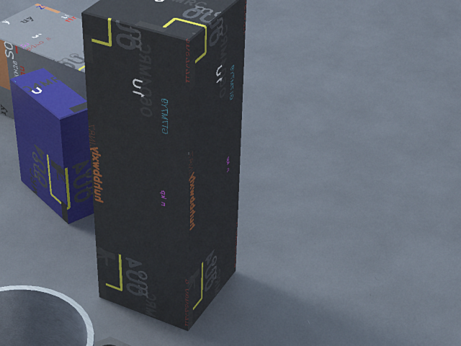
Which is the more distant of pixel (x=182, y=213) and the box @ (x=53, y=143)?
The box @ (x=53, y=143)
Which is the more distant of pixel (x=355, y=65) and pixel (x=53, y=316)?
Pixel (x=355, y=65)
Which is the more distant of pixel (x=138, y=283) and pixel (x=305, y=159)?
Pixel (x=305, y=159)
